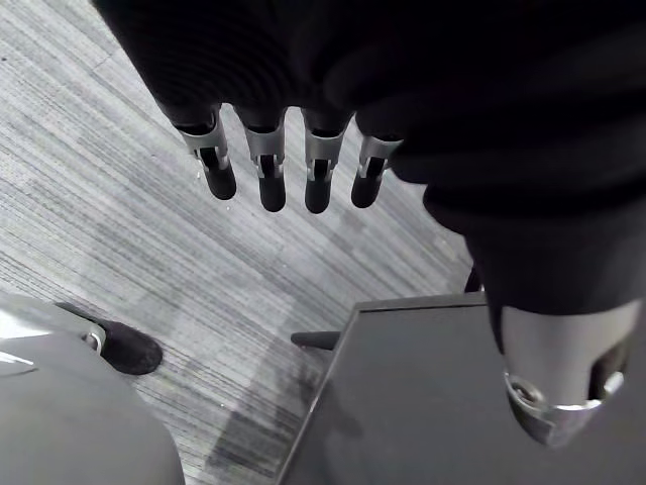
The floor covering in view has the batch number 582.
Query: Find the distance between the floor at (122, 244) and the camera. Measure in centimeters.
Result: ~49.9 centimetres
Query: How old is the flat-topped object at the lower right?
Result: Can't tell from the photo.
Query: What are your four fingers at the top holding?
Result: Nothing.
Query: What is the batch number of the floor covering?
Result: 582
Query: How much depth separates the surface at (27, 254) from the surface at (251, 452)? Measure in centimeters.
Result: ~11.6 centimetres
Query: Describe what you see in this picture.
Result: A black robotic hand with silver and black fingers hangs over a grey streaked floor, with a dark grey flat-topped surface at the lower right and a smooth grey rounded object at the lower left.
